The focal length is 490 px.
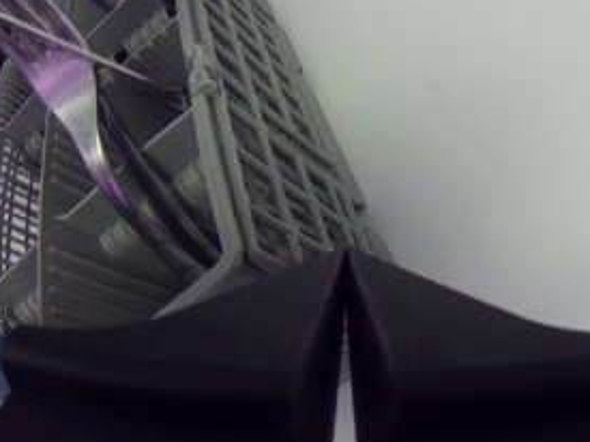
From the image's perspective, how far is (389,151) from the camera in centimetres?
22.3

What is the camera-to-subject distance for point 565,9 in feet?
0.62

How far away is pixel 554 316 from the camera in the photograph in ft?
0.52

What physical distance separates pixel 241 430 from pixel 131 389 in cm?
1.1

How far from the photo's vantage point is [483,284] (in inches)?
7.04

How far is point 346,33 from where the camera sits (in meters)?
0.27

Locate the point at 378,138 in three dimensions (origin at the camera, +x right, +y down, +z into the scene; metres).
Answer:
(0.040, -0.039, 0.228)

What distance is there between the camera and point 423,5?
0.24m

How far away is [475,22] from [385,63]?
52mm

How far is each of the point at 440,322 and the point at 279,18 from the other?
0.29 meters

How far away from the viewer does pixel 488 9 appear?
8.45 inches

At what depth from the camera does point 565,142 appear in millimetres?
175

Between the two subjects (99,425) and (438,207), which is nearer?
(99,425)

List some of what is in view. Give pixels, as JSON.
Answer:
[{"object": "basket", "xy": [254, 93]}]

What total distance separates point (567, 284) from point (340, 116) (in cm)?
14.1

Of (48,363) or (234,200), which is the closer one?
(48,363)

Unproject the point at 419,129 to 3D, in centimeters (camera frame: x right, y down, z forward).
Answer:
(5.7, -4.2, 21.8)

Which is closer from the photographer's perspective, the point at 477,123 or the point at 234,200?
the point at 234,200
